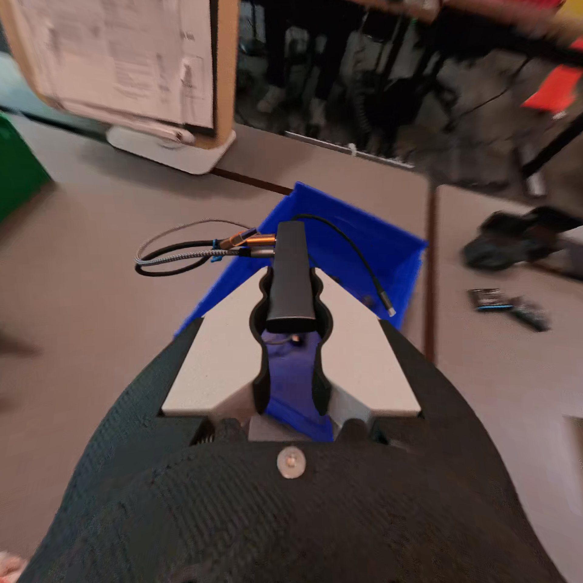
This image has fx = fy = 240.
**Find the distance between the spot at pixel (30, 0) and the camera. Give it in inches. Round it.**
13 in.

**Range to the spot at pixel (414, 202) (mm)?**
524 mm.

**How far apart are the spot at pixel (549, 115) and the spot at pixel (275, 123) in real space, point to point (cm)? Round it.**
248 cm.

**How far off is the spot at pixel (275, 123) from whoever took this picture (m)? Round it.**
1.73 m.

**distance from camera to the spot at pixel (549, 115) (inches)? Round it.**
86 in.

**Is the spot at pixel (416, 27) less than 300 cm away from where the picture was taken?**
Yes.

